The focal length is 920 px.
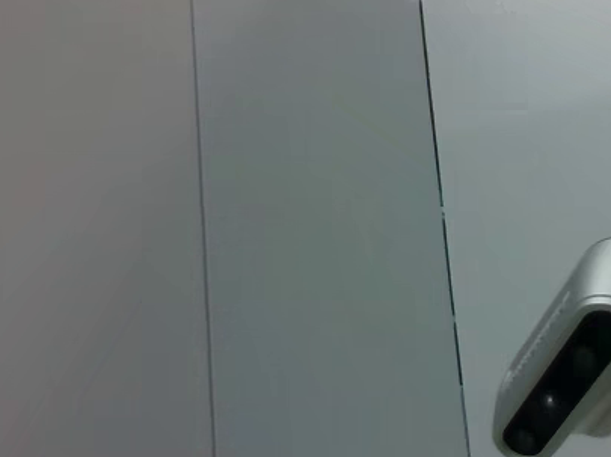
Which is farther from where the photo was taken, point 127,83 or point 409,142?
point 409,142

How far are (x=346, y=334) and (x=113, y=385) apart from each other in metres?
0.278

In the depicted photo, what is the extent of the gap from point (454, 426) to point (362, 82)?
1.190ft

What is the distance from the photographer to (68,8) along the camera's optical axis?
639 millimetres

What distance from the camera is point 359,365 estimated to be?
830 mm

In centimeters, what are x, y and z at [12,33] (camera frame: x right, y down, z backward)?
(-18.4, -12.2, -59.6)

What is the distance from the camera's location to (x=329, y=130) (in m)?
0.858

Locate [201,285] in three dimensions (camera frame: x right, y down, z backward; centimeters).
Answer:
(-7.8, 4.3, -68.7)

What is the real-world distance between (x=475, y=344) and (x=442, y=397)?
2.52 inches

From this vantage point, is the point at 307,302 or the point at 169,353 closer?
the point at 169,353

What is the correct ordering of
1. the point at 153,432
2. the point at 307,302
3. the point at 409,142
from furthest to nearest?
the point at 409,142, the point at 307,302, the point at 153,432

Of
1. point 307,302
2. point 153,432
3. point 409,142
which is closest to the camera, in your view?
point 153,432

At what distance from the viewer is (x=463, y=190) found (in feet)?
3.114

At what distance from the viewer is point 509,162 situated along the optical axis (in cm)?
92.5

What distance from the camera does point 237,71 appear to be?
0.771 metres

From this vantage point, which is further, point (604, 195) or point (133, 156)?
point (604, 195)

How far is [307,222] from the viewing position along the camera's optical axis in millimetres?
806

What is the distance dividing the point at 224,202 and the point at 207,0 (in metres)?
0.167

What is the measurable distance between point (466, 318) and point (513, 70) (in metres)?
0.255

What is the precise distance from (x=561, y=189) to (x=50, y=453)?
0.558 meters

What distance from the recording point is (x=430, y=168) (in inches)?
38.78

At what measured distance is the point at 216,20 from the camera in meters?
0.763

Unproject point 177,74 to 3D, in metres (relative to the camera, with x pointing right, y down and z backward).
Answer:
(-0.098, -0.117, -0.715)
